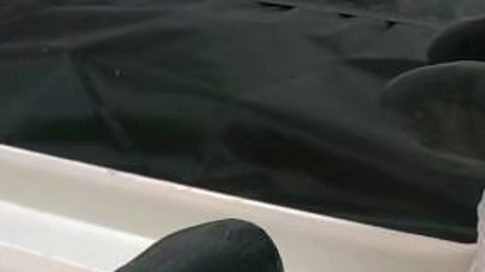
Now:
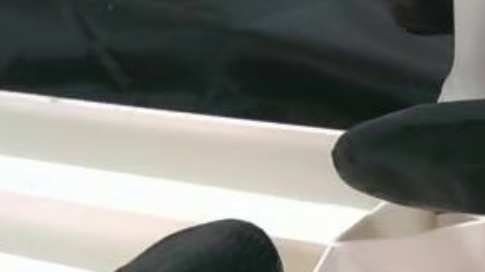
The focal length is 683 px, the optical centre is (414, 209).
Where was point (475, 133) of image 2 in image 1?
moved
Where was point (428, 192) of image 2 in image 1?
moved
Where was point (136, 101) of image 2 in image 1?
[139, 166]
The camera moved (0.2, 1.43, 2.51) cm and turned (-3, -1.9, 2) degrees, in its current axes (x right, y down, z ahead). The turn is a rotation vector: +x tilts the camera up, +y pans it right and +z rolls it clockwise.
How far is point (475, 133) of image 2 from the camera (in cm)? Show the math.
Same point in image 1: it moved, so can't triangulate
Depth: about 15.6 cm
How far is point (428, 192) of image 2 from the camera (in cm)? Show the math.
Same point in image 1: it moved, so can't triangulate
Depth: about 17.0 cm
